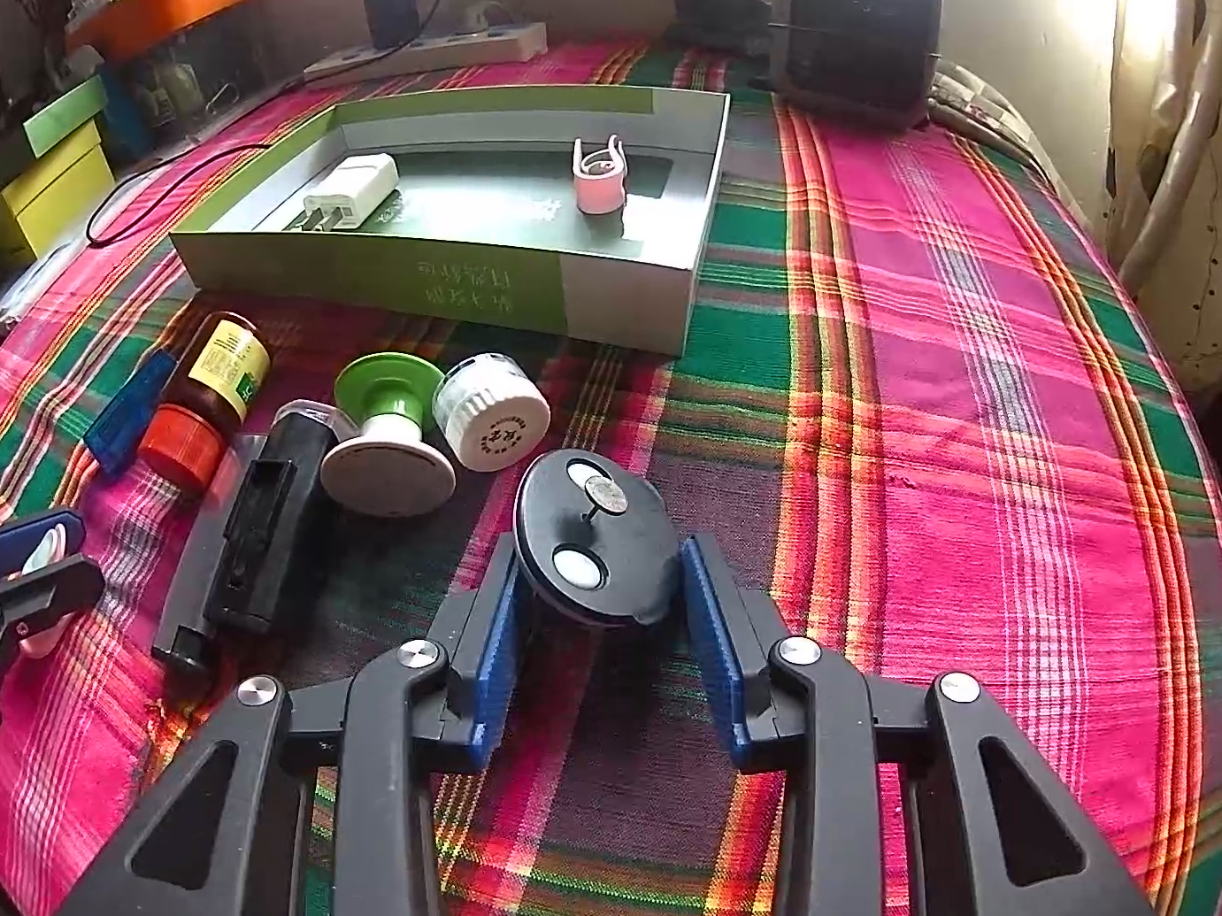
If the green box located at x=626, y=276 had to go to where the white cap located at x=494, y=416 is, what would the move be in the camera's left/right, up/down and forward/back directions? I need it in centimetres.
left 3cm, down 4cm and back 2cm

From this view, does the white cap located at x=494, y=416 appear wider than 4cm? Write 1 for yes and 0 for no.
0

